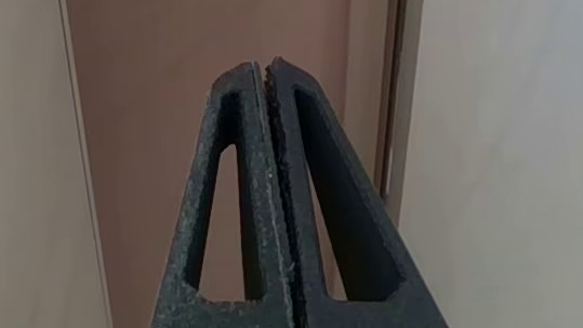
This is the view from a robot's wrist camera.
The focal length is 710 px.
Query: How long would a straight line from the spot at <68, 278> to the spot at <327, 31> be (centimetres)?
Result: 30.9cm
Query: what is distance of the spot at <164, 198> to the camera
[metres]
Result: 0.687m
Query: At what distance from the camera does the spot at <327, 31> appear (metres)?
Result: 0.617m
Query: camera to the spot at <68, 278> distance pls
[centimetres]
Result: 44.8cm
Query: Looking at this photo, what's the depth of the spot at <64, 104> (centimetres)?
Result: 45.8cm
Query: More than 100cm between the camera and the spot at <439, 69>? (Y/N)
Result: N
